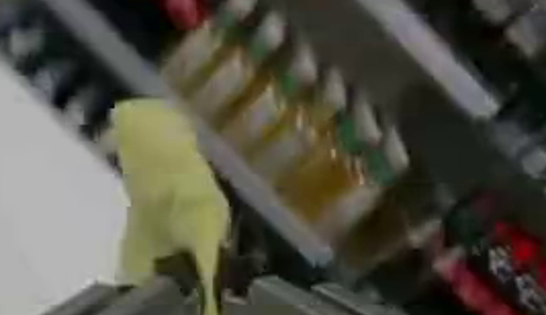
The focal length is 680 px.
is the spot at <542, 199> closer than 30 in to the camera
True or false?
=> False
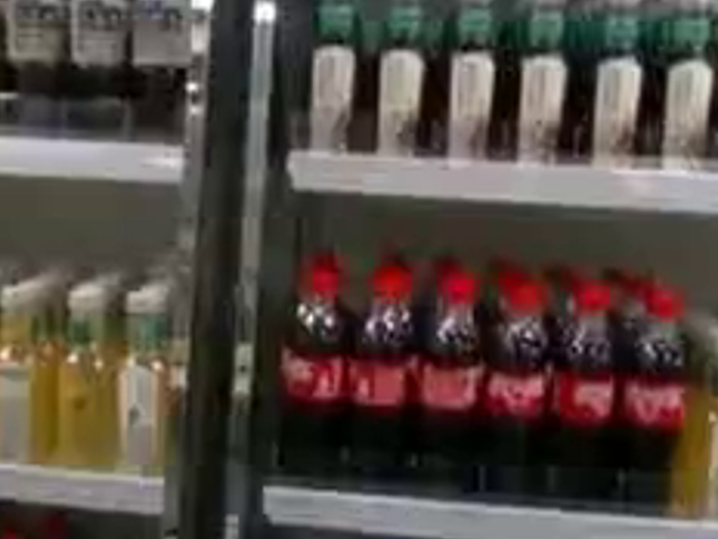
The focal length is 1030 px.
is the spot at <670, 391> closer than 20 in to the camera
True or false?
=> False
